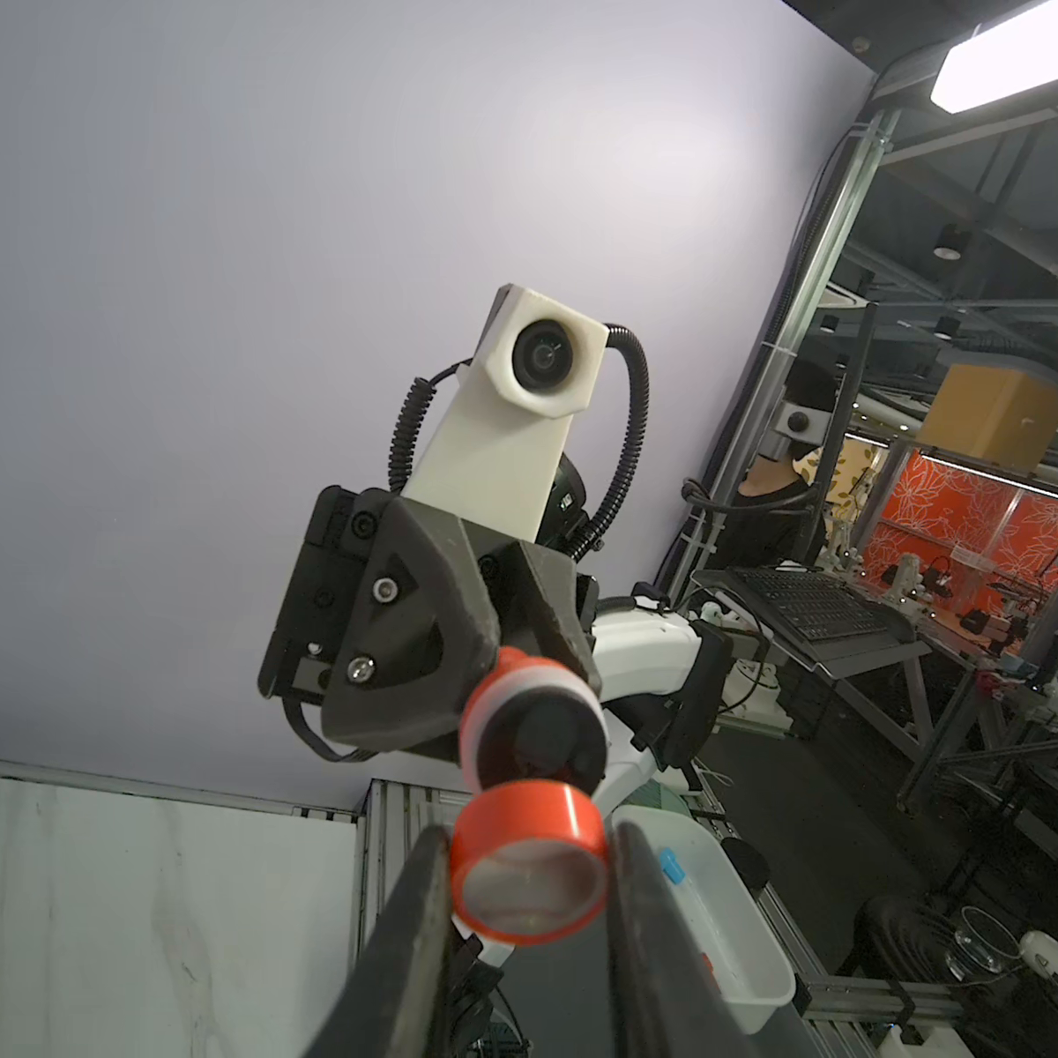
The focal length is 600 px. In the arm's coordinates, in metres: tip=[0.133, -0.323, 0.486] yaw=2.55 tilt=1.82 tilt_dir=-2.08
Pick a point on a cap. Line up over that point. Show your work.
Cap: at (526, 880)
Where the gripper would land: (535, 857)
Offset right in the picture ~ -0.002 m
Offset up in the picture ~ -0.009 m
Picture right, in the arm's axes = (cos(yaw), sin(yaw)) = (cos(2.55), sin(2.55)) = (-0.830, 0.558)
Picture up, in the arm's axes = (-sin(yaw), cos(yaw)) = (-0.558, -0.830)
Move = offset right * picture right + offset up * picture up = -0.002 * (-0.830, 0.558) + (-0.009) * (-0.558, -0.830) = (0.007, 0.006) m
Target = tip + move = (0.133, -0.323) + (0.007, 0.006) = (0.140, -0.317) m
Distance to move = sqrt(0.007**2 + 0.006**2) = 0.009 m
Already lined up (within 0.02 m)? 0.009 < 0.02, so yes
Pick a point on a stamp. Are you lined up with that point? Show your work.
Stamp: at (531, 725)
Where the gripper would land: (535, 857)
Offset right in the picture ~ -0.005 m
Offset up in the picture ~ 0.011 m
Picture right, in the arm's axes = (cos(yaw), sin(yaw)) = (cos(2.55), sin(2.55)) = (-0.830, 0.558)
Picture up, in the arm's axes = (-sin(yaw), cos(yaw)) = (-0.558, -0.830)
Move = offset right * picture right + offset up * picture up = -0.005 * (-0.830, 0.558) + 0.011 * (-0.558, -0.830) = (-0.002, -0.012) m
Target = tip + move = (0.133, -0.323) + (-0.002, -0.012) = (0.131, -0.335) m
Distance to move = sqrt((-0.002)**2 + (-0.012)**2) = 0.012 m
Lined up (within 0.02 m)? 0.012 < 0.02, so yes
